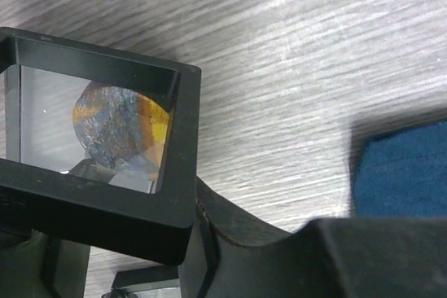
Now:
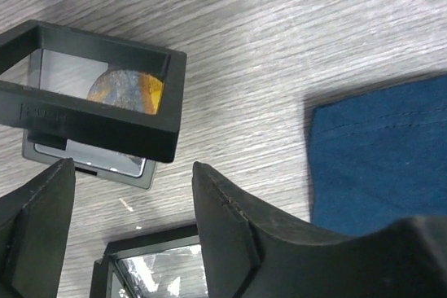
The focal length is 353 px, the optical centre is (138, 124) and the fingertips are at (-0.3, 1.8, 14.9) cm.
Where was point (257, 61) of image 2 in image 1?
[295, 82]
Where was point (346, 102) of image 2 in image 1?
[409, 133]
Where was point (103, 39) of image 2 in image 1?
[93, 52]
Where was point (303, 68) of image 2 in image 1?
[353, 90]
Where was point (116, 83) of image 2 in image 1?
[108, 103]
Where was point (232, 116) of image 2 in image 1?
[260, 145]
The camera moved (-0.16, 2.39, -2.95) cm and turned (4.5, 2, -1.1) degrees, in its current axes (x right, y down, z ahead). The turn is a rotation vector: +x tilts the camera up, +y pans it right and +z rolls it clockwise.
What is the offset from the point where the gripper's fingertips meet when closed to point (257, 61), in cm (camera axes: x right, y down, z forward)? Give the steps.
Same point in image 1: (295, 82)
Lens distortion: small
With the camera's turn undone = (295, 82) rotated by (-4.5, -2, 1.1) degrees = (280, 113)
Parallax in y = 113 - 61 = 52 px
Pixels from centre = 113 - 124 = -11 px
Depth = (focal length · move down - pixels from centre · move ahead) / parallax = (353 · 2.39 - (-11) · (-2.95)) / 52 = (843.67 - 32.45) / 52 = 811.22 / 52 = 15.6 cm
Right of the camera = (x - centre x) · depth / focal length = (257 - 138) · 15.6 / 353 = 5.3 cm
Down from the camera = (y - centre y) · depth / focal length = (61 - 124) · 15.6 / 353 = -2.8 cm
Offset = (right, down, depth) - fingertips = (5.3, -2.8, 15.6) - (-0.3, 1.8, 14.9) = (5.6, -4.6, 0.7) cm
Between the fingers? no
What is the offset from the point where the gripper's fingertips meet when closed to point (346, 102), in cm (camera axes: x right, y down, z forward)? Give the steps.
Same point in image 1: (409, 133)
Lens distortion: small
With the camera's turn undone = (409, 133) rotated by (-4.5, -2, 1.1) degrees = (391, 165)
Parallax in y = 165 - 102 = 63 px
Pixels from centre = 165 - 124 = 41 px
Depth = (focal length · move down - pixels from centre · move ahead) / parallax = (353 · 2.39 - 41 · (-2.95)) / 63 = (843.67 - (-120.95)) / 63 = 964.62 / 63 = 15.3 cm
Right of the camera = (x - centre x) · depth / focal length = (346 - 138) · 15.3 / 353 = 9.0 cm
Down from the camera = (y - centre y) · depth / focal length = (102 - 124) · 15.3 / 353 = -1.0 cm
Offset = (right, down, depth) - fingertips = (9.0, -1.0, 15.3) - (-0.3, 1.8, 14.9) = (9.3, -2.8, 0.4) cm
Between the fingers? no
